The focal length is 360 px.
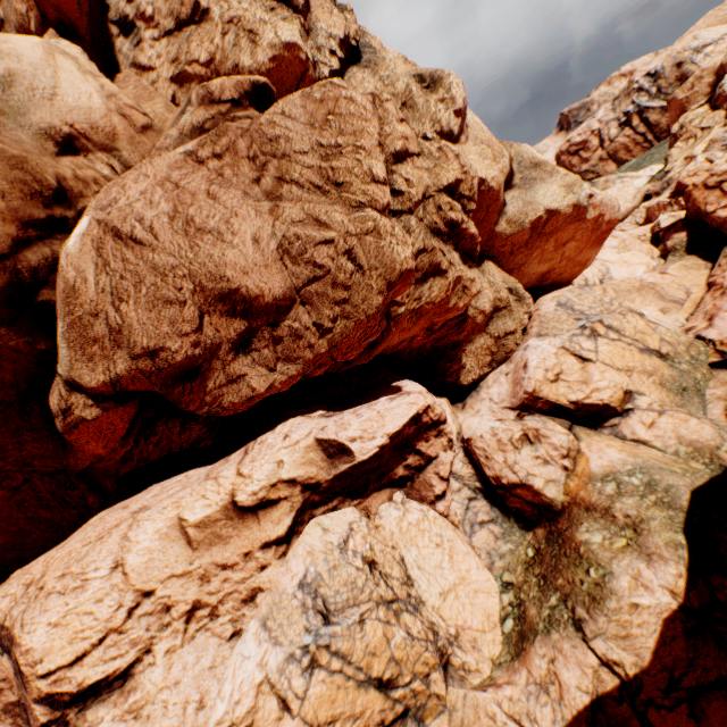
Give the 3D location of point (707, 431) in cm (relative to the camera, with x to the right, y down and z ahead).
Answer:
(1114, 219, 1178)

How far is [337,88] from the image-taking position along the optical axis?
1069cm

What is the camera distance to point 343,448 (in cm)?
1099

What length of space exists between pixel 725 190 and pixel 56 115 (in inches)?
1186

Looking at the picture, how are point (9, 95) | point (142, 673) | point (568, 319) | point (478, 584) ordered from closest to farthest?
point (142, 673) → point (9, 95) → point (478, 584) → point (568, 319)

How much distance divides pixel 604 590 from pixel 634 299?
14.8 meters

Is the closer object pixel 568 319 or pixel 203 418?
pixel 203 418

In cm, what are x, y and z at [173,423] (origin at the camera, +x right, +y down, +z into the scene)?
(-624, 196, 1192)

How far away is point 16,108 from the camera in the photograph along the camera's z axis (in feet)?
32.4

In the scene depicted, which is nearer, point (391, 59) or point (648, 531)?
point (648, 531)

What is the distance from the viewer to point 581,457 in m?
12.8

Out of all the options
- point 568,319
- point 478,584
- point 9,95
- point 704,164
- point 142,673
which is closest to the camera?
point 142,673

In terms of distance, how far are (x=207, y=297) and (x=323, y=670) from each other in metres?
9.88

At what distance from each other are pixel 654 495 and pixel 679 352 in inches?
279

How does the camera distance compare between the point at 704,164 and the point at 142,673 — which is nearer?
the point at 142,673

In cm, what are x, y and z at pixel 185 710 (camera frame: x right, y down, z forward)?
(-396, 773, 810)

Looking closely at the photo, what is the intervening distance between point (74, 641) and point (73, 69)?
15.0m

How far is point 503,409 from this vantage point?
15.2 metres

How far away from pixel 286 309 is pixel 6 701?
35.5 ft

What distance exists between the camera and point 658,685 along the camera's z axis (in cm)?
891

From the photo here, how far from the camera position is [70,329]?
9141 millimetres

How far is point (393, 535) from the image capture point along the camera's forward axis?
12539mm

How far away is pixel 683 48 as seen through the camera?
223 feet
